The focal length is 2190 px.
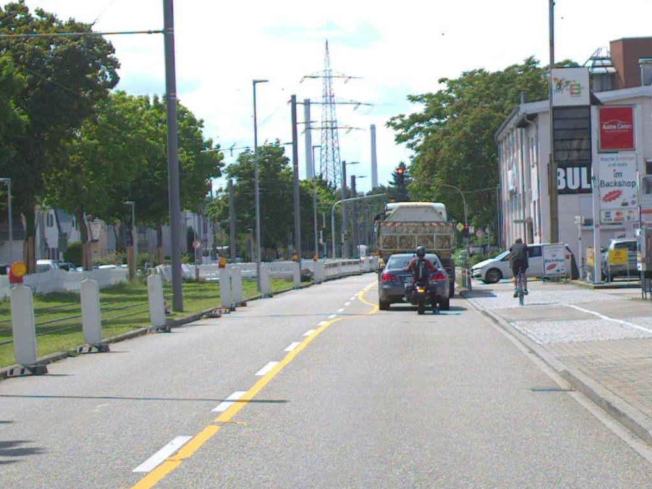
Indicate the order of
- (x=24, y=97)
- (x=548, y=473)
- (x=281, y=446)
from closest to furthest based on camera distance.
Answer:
(x=548, y=473), (x=281, y=446), (x=24, y=97)

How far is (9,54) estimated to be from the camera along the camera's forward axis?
240ft

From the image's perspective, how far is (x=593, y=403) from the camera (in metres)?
21.4

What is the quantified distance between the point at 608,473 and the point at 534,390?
8.82 m

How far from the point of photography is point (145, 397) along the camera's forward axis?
76.0 ft

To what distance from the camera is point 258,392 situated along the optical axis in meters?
23.1

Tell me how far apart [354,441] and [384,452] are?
110cm

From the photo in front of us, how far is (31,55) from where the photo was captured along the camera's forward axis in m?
74.0

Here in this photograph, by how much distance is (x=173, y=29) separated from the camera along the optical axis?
59.1m

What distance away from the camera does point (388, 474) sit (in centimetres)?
1456

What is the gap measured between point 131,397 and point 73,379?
4.86m

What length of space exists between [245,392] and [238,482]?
9.31 meters

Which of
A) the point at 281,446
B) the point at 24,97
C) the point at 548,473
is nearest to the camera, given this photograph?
the point at 548,473

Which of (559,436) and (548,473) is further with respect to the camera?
(559,436)

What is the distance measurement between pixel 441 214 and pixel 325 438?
58339mm

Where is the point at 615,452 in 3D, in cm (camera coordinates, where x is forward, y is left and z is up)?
(1621, -215, -153)

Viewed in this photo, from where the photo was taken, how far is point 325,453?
16189mm

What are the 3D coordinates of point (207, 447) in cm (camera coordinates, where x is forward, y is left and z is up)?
(1705, 91, -156)

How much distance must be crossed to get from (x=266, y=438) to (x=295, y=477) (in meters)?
2.96

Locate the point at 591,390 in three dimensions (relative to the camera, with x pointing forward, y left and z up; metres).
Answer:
(23.60, -2.87, -1.57)

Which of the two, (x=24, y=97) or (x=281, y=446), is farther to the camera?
(x=24, y=97)

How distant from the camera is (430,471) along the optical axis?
14876 millimetres

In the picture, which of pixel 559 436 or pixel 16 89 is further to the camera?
pixel 16 89
